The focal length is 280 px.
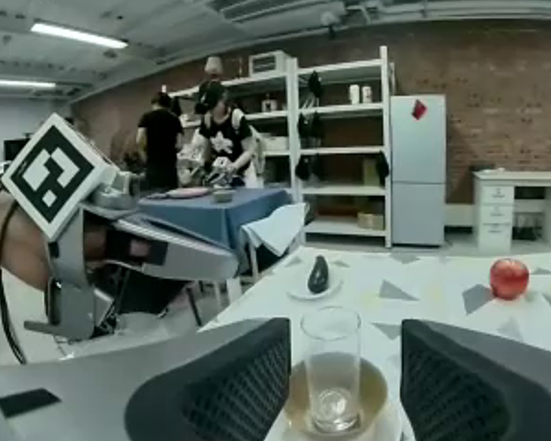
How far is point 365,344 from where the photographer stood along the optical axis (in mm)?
407

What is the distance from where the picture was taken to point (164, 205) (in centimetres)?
155.0

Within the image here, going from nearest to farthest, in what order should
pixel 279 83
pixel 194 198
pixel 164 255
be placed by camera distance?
pixel 164 255 → pixel 194 198 → pixel 279 83

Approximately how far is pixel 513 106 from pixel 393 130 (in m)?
1.445

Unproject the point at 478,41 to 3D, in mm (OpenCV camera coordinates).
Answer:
(2106, -1936, 2113)

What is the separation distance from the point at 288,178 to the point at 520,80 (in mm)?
2915

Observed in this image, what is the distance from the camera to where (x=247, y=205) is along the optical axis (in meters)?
1.491

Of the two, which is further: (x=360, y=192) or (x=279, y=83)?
(x=279, y=83)

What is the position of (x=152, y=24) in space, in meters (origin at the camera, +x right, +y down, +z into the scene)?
(-1.899, -2.667, 3.429)

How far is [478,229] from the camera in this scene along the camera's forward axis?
222.9 centimetres

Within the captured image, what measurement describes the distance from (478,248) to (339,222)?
58.82 inches

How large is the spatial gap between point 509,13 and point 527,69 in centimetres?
64.0

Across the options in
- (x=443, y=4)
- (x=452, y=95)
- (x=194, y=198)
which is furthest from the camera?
(x=452, y=95)

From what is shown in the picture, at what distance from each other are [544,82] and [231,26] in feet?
13.480

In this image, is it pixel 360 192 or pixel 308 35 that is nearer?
pixel 360 192

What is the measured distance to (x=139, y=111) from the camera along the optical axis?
5074 mm

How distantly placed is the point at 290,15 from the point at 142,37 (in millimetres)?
2609

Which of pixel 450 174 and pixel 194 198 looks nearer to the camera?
pixel 194 198

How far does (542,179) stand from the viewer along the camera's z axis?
1743mm

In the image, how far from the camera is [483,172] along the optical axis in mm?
2220

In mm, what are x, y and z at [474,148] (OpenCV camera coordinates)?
(2115, -753, 2435)

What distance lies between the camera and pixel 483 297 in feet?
1.452

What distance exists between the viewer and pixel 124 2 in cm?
278.9
